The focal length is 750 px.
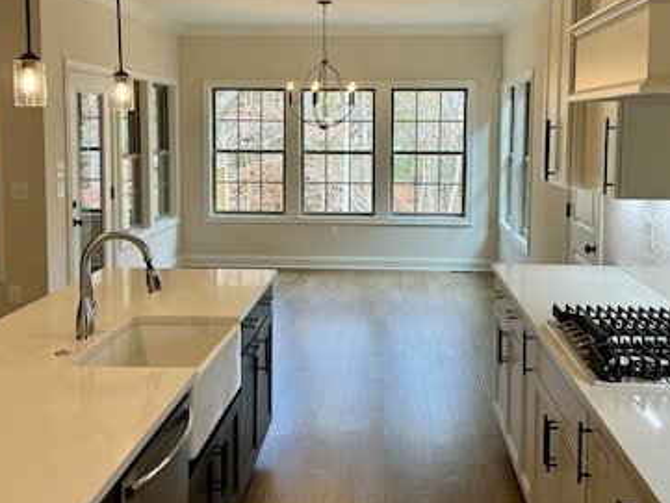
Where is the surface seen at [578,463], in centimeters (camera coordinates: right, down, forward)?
(70, 61, 220)

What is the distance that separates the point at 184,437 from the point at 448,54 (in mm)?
6838

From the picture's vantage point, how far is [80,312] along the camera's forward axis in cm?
254

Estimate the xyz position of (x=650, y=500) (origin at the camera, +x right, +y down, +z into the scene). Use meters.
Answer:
(0.65, 0.51, 1.57)

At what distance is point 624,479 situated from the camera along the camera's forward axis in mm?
1776

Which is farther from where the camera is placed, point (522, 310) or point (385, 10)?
point (385, 10)

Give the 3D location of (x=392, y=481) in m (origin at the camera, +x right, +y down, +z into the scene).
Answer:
(0.27, 1.06, 3.55)

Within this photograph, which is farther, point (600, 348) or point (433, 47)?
point (433, 47)

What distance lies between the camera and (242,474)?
313 cm

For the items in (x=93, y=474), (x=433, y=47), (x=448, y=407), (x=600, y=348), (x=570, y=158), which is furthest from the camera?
(x=433, y=47)

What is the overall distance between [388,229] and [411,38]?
216cm

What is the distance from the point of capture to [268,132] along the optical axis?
28.1 ft

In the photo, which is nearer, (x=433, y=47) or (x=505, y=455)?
(x=505, y=455)

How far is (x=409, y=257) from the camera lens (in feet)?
28.0

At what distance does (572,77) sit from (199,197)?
19.5 ft

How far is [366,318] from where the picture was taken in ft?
21.2

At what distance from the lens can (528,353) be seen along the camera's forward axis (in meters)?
3.03

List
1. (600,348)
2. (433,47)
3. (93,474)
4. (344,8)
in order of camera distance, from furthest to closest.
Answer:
1. (433,47)
2. (344,8)
3. (600,348)
4. (93,474)

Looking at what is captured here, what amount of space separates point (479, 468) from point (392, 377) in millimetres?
1328

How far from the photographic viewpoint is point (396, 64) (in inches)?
324

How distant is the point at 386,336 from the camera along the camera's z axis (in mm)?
5887

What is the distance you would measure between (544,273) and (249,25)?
5.49 m

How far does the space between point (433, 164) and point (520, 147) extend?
147cm
